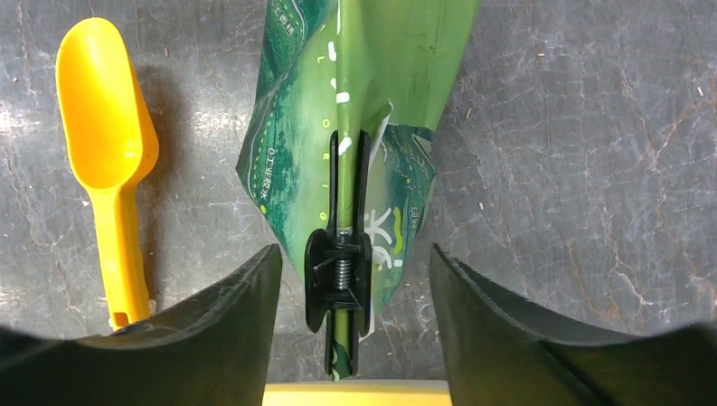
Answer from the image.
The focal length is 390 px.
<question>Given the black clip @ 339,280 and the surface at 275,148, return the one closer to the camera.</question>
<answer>The black clip @ 339,280 is the nearer one.</answer>
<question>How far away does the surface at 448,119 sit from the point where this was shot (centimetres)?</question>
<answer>I'd say 33.2cm.</answer>
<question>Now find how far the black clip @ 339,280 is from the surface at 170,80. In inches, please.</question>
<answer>10.8in or so.</answer>
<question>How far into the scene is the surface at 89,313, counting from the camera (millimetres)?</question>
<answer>Around 312mm.</answer>
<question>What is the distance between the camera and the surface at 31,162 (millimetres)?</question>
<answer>I'd say 318mm.</answer>
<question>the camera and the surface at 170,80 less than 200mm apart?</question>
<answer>no</answer>
